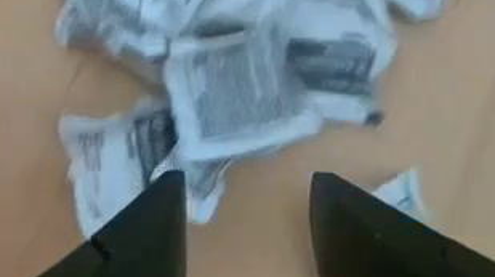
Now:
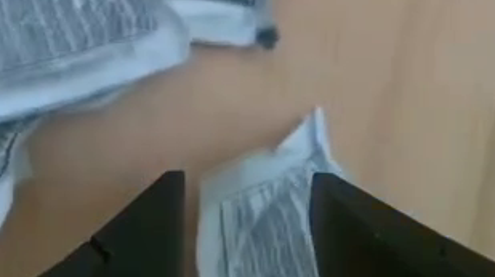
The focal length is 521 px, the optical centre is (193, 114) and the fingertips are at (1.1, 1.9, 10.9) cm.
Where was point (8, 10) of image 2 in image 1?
[223, 100]
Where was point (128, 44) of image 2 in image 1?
[285, 119]
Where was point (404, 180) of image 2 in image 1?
[484, 226]
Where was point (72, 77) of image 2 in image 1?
[252, 138]
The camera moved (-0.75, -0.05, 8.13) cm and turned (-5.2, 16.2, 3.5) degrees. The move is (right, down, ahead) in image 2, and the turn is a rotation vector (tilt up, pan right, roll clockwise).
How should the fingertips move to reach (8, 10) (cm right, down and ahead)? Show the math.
In image 1: (223, 100)
Lens distortion: small
Corrected for the turn = (223, 100) rotated by (5.2, -16.2, -3.5) degrees = (71, 54)
Disparity in x = 71 - 8 = 63 px
Pixels from centre = 71 - 193 = -122 px
Depth = (focal length · move right - pixels from centre · move ahead) / disparity = (521 · (-0.75) - (-122) · 8.13) / 63 = (-390.75 - (-991.86)) / 63 = 601.11 / 63 = 9.5 cm
Right of the camera = (x - centre x) · depth / focal length = (8 - 193) · 9.5 / 521 = -3.4 cm
Down from the camera = (y - centre y) · depth / focal length = (10 - 114) · 9.5 / 521 = -1.9 cm
Offset = (right, down, depth) - fingertips = (-3.4, -1.9, 9.5) - (1.1, 1.9, 10.9) = (-4.5, -3.8, -1.4) cm
Would the fingertips close on that exact spot? no
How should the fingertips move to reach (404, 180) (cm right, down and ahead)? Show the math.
In image 1: (484, 226)
Lens distortion: small
Corrected for the turn = (484, 226) rotated by (5.2, -16.2, -3.5) degrees = (315, 156)
Disparity in x = 315 - 404 = -89 px
Pixels from centre = 315 - 193 = 122 px
Depth = (focal length · move right - pixels from centre · move ahead) / disparity = (521 · (-0.75) - 122 · 8.13) / (-89) = (-390.75 - 991.86) / (-89) = -1382.61 / (-89) = 15.5 cm
Right of the camera = (x - centre x) · depth / focal length = (404 - 193) · 15.5 / 521 = 6.3 cm
Down from the camera = (y - centre y) · depth / focal length = (180 - 114) · 15.5 / 521 = 2.0 cm
Offset = (right, down, depth) - fingertips = (6.3, 2.0, 15.5) - (1.1, 1.9, 10.9) = (5.2, 0.1, 4.6) cm
Would the fingertips close on that exact spot? no
